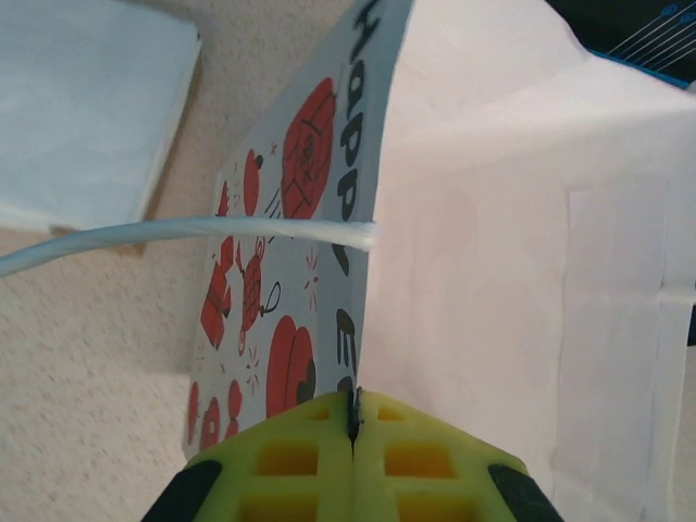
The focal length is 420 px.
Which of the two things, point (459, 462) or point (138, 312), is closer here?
point (459, 462)

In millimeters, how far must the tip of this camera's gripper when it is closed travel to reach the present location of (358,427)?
21

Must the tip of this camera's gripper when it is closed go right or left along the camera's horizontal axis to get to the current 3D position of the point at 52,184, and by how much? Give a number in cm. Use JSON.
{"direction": "left", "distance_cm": 23.1}

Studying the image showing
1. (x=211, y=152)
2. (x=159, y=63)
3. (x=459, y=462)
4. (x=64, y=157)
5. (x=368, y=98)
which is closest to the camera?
(x=459, y=462)

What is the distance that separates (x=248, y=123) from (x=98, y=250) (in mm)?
194

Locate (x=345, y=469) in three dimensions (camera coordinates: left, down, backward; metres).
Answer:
(0.000, 0.031, -0.062)

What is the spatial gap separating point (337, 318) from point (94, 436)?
359mm

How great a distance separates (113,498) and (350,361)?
37.5 centimetres

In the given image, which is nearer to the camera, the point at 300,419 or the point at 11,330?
the point at 300,419

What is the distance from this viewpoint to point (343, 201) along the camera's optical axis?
0.11 meters

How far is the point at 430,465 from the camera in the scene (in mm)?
71

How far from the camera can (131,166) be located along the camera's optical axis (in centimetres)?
34.5

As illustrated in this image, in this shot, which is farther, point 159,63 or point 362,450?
point 159,63

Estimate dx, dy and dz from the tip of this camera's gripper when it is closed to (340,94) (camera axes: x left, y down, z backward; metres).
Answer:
(0.003, -0.081, -0.025)

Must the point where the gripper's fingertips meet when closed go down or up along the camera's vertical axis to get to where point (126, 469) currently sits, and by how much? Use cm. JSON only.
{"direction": "down", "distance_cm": 14.6}

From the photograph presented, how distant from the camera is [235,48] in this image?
0.46 meters

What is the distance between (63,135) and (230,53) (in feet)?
0.65

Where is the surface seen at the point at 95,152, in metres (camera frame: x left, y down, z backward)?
(0.204, -0.087, -0.338)

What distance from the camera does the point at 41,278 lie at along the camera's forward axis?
36.4 cm

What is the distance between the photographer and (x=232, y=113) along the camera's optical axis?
0.44 meters

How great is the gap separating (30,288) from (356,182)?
37.8 cm

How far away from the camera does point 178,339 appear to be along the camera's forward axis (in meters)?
0.39

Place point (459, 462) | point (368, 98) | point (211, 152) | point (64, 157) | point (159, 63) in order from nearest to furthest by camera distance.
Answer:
point (459, 462), point (368, 98), point (64, 157), point (159, 63), point (211, 152)

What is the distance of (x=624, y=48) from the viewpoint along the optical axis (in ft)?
2.16

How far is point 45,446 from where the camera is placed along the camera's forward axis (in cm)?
34.6

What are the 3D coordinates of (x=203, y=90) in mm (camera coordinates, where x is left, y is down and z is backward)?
(149, -176, -437)
